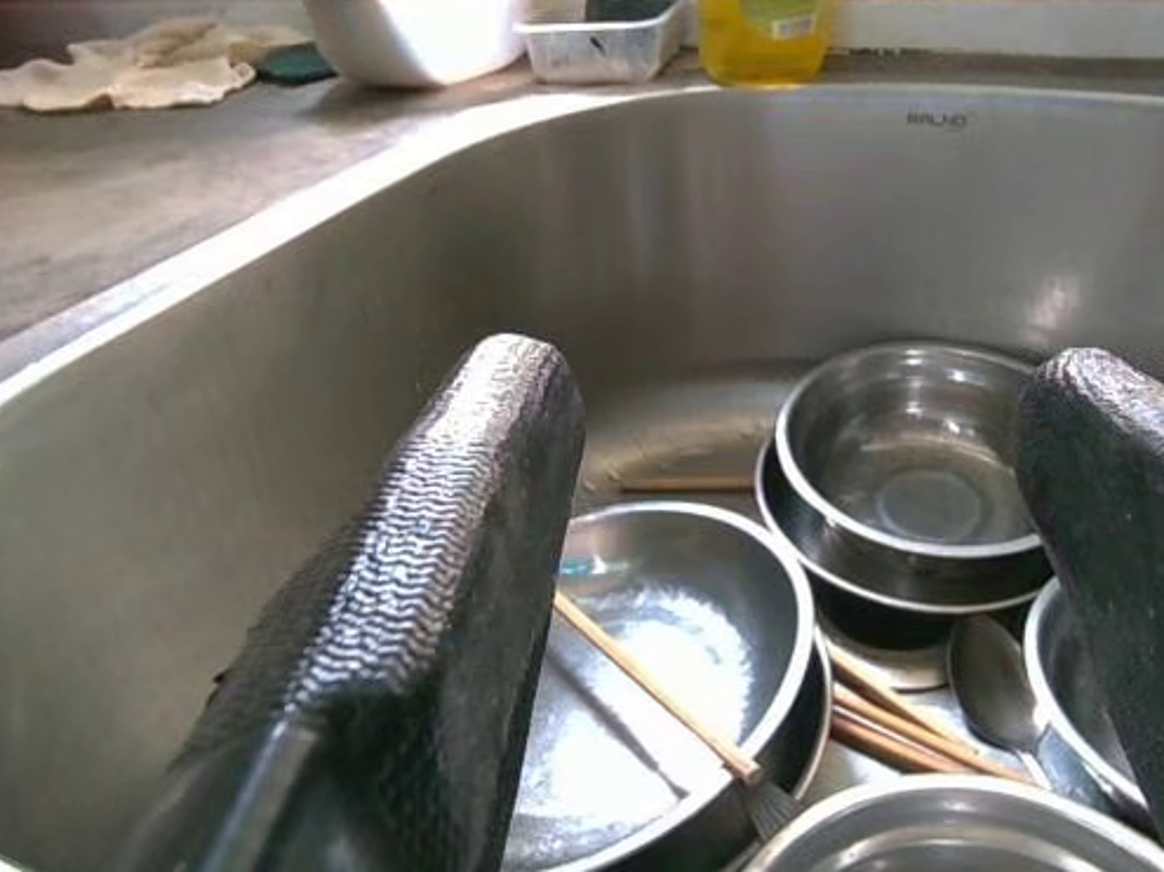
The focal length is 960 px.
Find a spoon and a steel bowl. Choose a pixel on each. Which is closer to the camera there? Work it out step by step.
Spoon: pixel (986, 666), depth ≈ 40.0 cm
Steel bowl: pixel (934, 823), depth ≈ 29.9 cm
Depths: 29.9 < 40.0
Answer: steel bowl
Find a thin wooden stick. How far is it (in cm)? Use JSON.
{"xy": [734, 760], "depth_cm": 30.4}
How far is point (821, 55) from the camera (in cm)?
52.0
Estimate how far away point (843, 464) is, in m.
0.503
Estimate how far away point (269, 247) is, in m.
0.347
